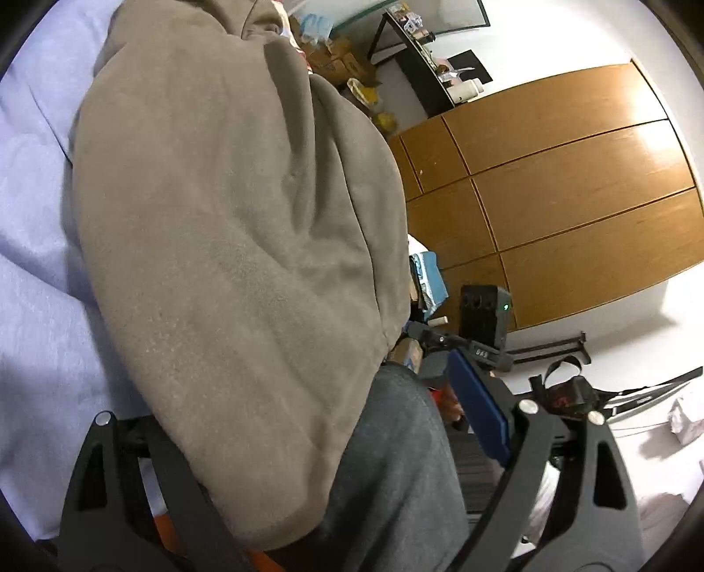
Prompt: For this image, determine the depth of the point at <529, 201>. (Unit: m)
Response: 1.015m

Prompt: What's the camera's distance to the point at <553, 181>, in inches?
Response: 36.6in

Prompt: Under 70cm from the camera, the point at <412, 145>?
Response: no

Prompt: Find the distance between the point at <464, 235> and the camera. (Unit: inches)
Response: 47.2in

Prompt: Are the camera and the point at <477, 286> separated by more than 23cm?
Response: yes

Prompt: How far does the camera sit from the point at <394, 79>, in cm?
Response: 166.3cm

